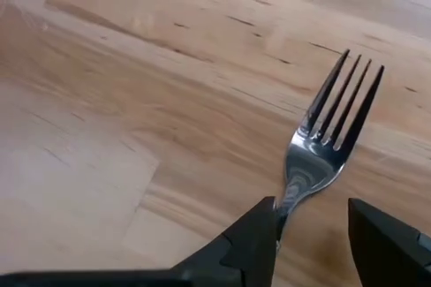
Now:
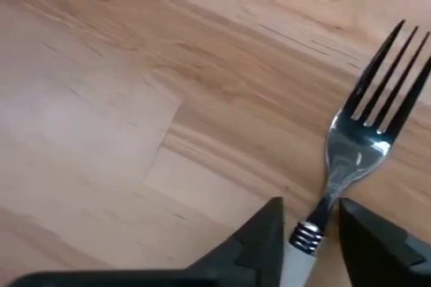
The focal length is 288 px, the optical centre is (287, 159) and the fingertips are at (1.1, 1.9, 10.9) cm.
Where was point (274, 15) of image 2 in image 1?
[246, 79]
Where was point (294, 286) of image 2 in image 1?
out of view
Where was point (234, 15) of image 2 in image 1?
[210, 80]
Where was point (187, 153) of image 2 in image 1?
[164, 212]
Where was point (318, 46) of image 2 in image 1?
[287, 106]
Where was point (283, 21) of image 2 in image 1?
[256, 84]
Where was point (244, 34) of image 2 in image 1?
[219, 98]
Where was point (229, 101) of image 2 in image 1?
[206, 160]
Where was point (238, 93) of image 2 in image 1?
[214, 152]
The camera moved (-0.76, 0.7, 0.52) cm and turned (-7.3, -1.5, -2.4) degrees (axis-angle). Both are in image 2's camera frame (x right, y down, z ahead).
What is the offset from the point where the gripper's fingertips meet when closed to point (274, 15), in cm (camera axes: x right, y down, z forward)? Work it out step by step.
Same point in image 1: (246, 79)
Lens distortion: small
Corrected for the turn = (246, 79) rotated by (7.3, 1.5, 2.4) degrees = (256, 37)
Disparity in y = 37 − 15 = 22 px
Pixels from centre = 37 − 159 = -122 px
Depth = (focal length × move down − pixels from centre × move ahead) ÷ disparity = (288 × 0.7 − (-122) × 0.52) ÷ 22 = (201.6 − (-63.44)) ÷ 22 = 265.04 ÷ 22 = 12.0 cm
Right of the camera = (x − centre x) × depth ÷ focal length = (274 − 287) × 12.0 ÷ 288 = -0.5 cm
Down from the camera = (y − centre y) × depth ÷ focal length = (15 − 159) × 12.0 ÷ 288 = -6.0 cm
From the fingertips = (right, down, depth) − fingertips = (-0.5, -6.0, 12.0) − (1.1, 1.9, 10.9) = (-1.6, -7.9, 1.1) cm
Between the fingers? no
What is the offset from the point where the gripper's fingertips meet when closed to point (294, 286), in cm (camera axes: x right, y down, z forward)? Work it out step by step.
Same point in image 1: out of view, so can't triangulate
Depth ≈ 10.4 cm
Right of the camera = (x − centre x) × depth ÷ focal length = (294 − 287) × 10.4 ÷ 288 = 0.3 cm
Down from the camera = (y − centre y) × depth ÷ focal length = (286 − 159) × 10.4 ÷ 288 = 4.6 cm
From the fingertips = (right, down, depth) − fingertips = (0.3, 4.6, 10.4) − (1.1, 1.9, 10.9) = (-0.8, 2.7, -0.5) cm
Between the fingers? no
